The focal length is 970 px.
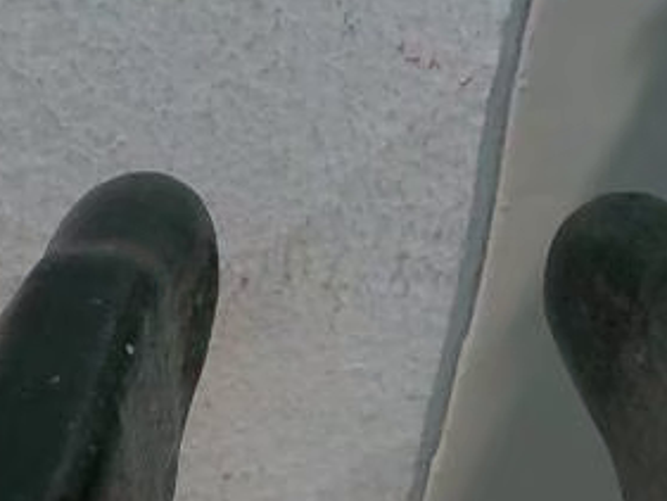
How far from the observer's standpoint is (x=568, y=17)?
0.492 feet

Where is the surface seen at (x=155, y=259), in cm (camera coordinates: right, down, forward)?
(-1.5, 0.1, 8.3)

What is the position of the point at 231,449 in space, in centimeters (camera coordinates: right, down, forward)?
(-1.8, 3.5, 17.4)

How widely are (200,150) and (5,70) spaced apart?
0.100 feet

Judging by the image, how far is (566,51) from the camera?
15.3 centimetres

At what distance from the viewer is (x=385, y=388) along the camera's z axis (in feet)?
0.581

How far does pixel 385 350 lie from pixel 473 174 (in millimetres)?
35

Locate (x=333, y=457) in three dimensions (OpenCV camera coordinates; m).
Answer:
(0.000, 0.037, 0.181)

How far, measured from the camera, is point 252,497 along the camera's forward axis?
0.181 meters

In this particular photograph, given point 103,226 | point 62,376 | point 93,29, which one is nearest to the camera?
point 62,376

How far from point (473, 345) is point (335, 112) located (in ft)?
0.178

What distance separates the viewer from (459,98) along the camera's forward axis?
153mm

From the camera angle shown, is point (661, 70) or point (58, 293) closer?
point (58, 293)

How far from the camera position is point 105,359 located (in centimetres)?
6.8

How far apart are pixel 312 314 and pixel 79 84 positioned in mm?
56

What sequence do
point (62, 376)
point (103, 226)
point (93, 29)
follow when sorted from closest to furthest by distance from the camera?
point (62, 376) → point (103, 226) → point (93, 29)

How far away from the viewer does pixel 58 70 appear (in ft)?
0.438

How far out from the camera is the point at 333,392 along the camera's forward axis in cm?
17.4

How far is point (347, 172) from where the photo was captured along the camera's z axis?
154 millimetres

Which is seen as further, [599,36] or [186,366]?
[599,36]

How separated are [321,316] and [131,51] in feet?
0.186

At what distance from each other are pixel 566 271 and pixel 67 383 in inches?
2.17

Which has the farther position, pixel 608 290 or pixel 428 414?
pixel 428 414
